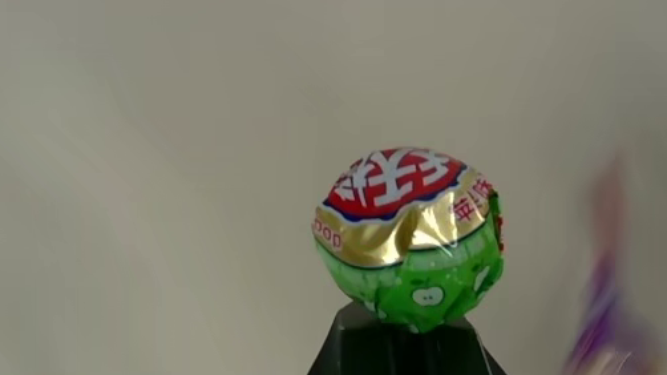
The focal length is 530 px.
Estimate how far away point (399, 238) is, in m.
0.072
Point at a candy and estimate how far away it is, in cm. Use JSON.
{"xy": [408, 222], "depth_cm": 7.2}
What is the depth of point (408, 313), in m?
0.076
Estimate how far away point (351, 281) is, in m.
0.077
